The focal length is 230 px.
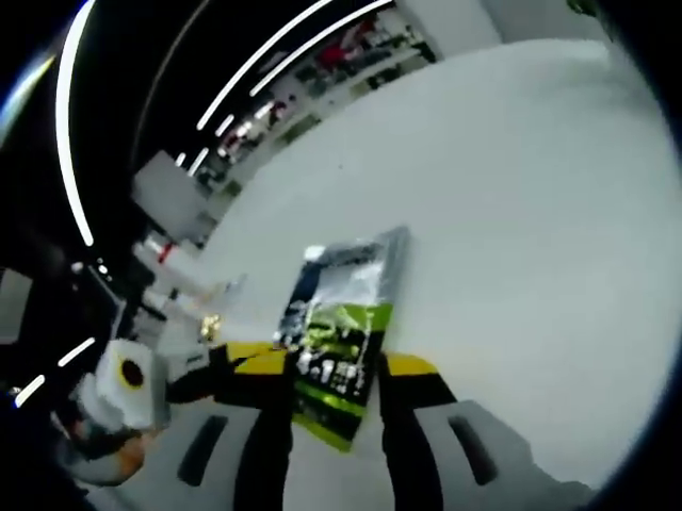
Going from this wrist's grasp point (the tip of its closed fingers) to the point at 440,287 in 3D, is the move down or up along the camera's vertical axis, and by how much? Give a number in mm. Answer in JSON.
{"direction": "up", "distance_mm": 33}

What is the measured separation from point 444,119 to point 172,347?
0.756m

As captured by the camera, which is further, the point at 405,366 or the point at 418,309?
the point at 418,309

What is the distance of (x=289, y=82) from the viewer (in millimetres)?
3860

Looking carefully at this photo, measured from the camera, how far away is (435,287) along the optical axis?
14.4 cm

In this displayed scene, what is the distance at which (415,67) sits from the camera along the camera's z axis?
2.666 m

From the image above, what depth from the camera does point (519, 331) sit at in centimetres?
9.1

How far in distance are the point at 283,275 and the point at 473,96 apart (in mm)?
432

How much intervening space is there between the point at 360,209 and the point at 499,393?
9.03 inches

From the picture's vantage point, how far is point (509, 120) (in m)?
0.185

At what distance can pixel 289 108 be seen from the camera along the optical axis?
425.0cm

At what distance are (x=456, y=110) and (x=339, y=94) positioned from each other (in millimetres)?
1993

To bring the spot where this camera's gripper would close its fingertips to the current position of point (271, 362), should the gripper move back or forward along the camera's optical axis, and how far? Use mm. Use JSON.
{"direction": "back", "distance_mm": 29}

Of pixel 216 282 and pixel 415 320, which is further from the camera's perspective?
pixel 216 282

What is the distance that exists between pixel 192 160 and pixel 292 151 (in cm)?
460.7

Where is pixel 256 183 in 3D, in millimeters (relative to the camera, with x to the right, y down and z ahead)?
(-343, -297, 868)

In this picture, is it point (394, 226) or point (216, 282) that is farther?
point (216, 282)

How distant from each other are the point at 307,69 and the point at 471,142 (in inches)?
201.70

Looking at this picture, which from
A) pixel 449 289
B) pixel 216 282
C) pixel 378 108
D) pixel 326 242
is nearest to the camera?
pixel 449 289

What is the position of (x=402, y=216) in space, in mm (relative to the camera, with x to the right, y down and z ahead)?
(61, -37, 209)

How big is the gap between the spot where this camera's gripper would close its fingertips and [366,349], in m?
0.012

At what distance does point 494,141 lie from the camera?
0.185 m

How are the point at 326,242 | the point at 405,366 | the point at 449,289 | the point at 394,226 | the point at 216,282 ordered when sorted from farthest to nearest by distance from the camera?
the point at 216,282 → the point at 326,242 → the point at 394,226 → the point at 449,289 → the point at 405,366

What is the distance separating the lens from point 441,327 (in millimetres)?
125

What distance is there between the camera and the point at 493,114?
0.210 meters

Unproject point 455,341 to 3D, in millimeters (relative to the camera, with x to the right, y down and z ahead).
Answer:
(69, 51, 114)

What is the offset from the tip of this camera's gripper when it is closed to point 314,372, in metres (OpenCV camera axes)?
(-0.029, 0.031, 0.022)
